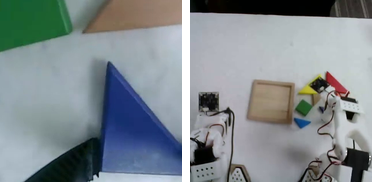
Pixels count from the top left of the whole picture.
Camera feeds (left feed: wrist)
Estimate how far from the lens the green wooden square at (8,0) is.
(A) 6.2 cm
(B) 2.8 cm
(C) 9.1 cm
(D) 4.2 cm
(C) 9.1 cm

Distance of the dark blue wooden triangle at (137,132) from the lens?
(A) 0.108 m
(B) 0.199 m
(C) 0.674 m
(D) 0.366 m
(A) 0.108 m

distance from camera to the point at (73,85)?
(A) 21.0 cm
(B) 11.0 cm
(B) 11.0 cm

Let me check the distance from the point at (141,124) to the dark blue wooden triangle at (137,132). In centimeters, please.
0.4 cm

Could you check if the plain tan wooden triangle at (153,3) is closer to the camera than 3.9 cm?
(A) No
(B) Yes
(A) No

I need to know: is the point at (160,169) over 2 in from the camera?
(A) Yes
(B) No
(A) Yes

